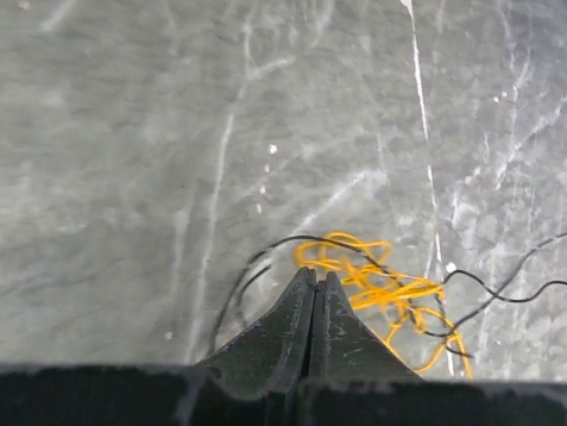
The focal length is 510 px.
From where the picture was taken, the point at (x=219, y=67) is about 23.7 cm away.
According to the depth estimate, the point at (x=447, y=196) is 29.6 cm from the camera.
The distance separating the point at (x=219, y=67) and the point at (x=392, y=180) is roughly 10.9 cm.
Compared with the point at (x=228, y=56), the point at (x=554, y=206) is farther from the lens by 10.6 cm.
